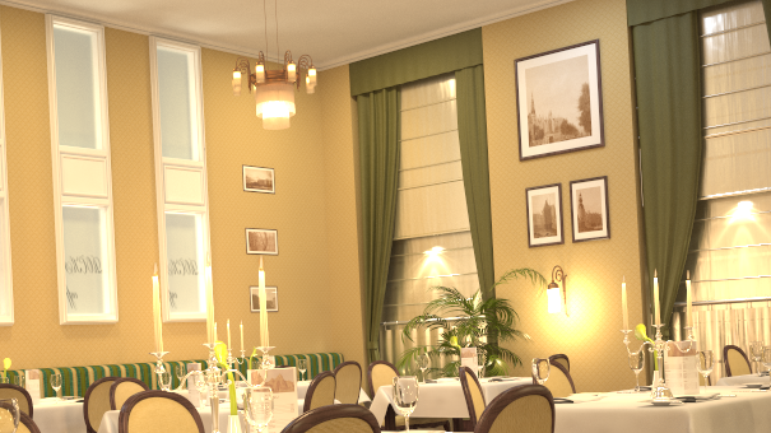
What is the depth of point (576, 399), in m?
5.625
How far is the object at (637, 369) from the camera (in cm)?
622.9
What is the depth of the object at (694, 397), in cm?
525.2
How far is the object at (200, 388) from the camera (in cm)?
677.8
